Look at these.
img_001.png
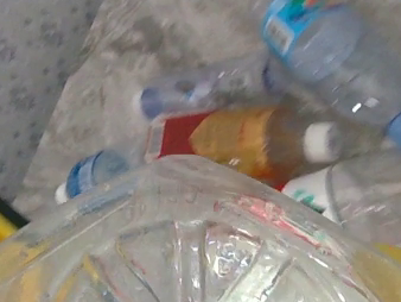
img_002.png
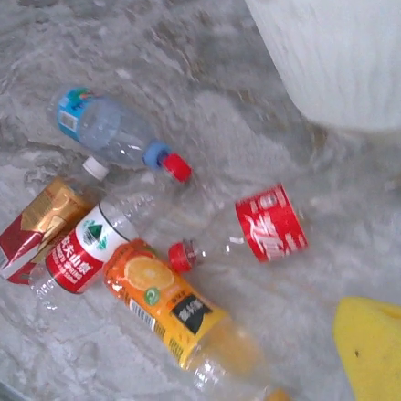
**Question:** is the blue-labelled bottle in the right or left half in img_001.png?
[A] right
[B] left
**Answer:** [A]

